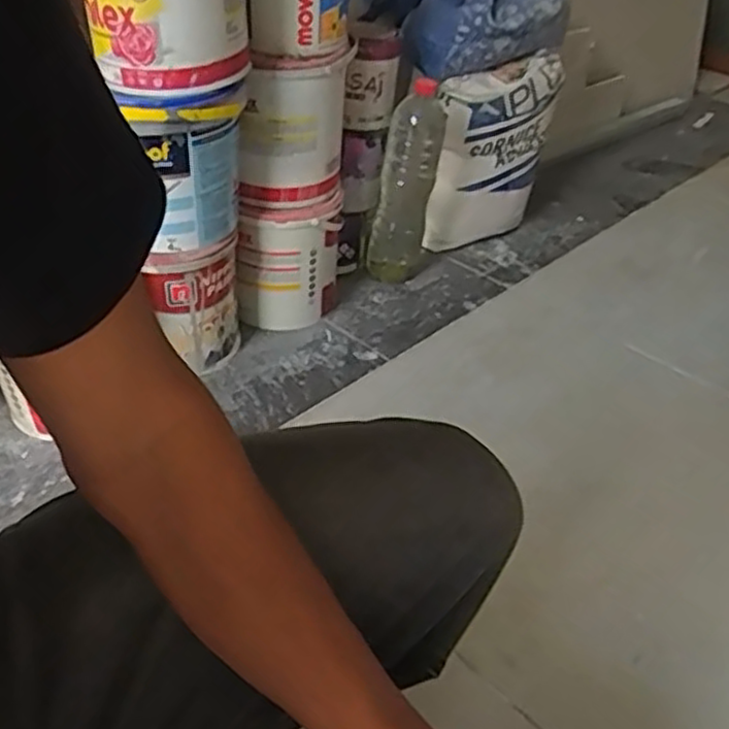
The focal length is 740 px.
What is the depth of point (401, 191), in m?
1.115
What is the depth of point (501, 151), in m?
1.210
